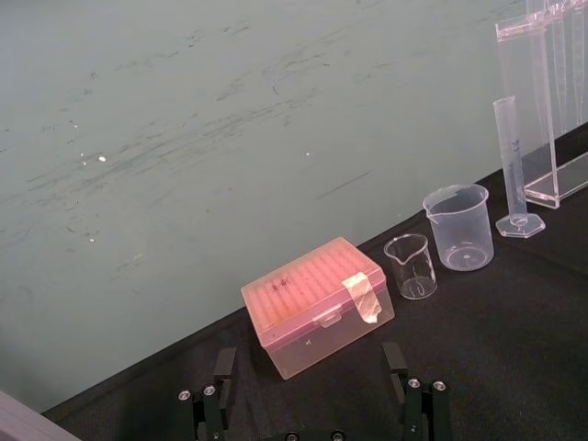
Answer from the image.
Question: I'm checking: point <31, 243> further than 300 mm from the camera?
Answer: yes

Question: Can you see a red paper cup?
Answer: no

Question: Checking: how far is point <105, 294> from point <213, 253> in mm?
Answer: A straight line from point <105, 294> to point <213, 253> would be 201 mm long.

